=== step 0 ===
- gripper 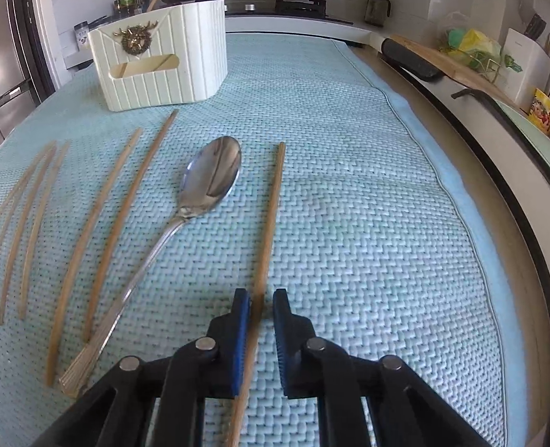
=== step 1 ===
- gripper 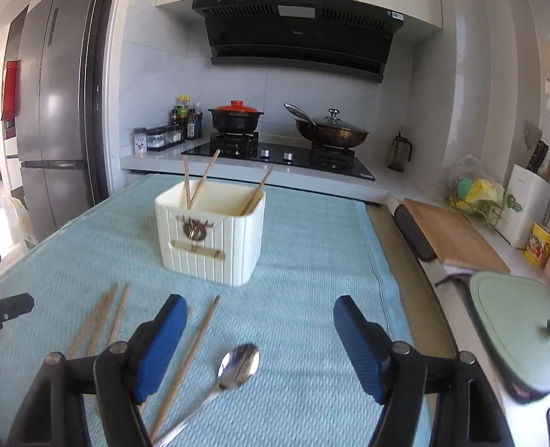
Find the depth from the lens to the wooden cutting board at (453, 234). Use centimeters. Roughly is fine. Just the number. 46
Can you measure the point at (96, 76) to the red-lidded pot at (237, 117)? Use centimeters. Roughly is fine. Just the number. 61
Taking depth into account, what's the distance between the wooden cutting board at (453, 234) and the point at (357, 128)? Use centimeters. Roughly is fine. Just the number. 62
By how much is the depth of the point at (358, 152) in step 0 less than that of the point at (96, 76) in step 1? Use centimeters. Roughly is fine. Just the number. 41
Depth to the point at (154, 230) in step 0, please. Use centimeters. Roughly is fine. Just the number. 15
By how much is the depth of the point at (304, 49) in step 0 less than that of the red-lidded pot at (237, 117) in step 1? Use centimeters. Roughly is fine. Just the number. 50
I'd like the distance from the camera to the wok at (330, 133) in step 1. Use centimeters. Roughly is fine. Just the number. 87
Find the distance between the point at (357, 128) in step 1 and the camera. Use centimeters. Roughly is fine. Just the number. 92
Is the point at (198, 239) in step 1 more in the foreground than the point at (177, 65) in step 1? Yes.
